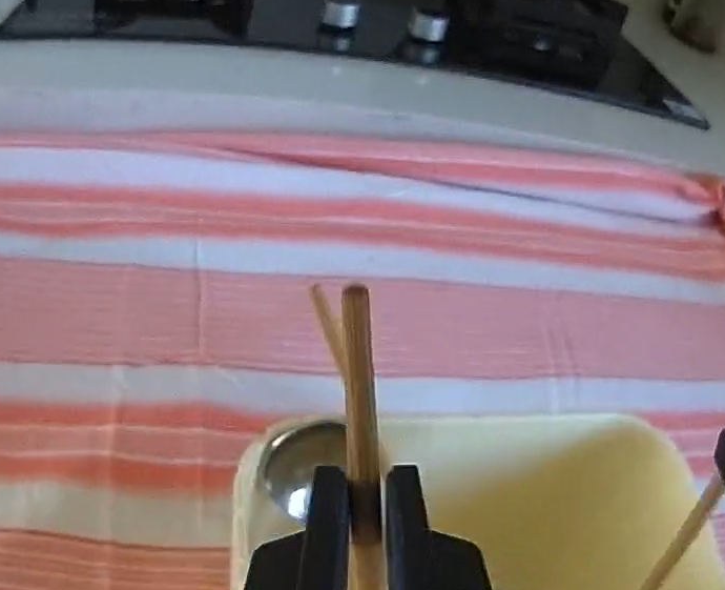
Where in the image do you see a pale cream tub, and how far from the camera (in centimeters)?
(576,520), 23.5 centimeters

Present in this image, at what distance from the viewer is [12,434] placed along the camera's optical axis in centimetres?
29.7

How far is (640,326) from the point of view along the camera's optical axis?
45.2cm

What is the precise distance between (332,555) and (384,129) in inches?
17.64

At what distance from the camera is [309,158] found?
0.483 metres

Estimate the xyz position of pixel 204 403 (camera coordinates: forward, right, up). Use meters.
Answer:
(0.336, -0.084, -0.057)

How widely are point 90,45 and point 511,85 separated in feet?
1.277

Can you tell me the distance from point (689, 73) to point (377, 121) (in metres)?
0.570

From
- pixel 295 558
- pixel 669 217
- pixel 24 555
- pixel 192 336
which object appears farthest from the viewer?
pixel 669 217

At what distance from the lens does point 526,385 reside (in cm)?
39.1

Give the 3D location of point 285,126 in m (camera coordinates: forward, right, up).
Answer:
(0.489, -0.059, 0.130)

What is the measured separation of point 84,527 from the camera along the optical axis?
10.71 inches

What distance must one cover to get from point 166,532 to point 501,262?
304mm

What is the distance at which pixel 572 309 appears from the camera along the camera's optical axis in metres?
0.451

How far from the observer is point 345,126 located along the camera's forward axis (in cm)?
49.8

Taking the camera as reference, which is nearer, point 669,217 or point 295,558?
point 295,558

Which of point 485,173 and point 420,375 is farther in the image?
point 485,173

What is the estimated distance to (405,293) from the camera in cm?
42.7
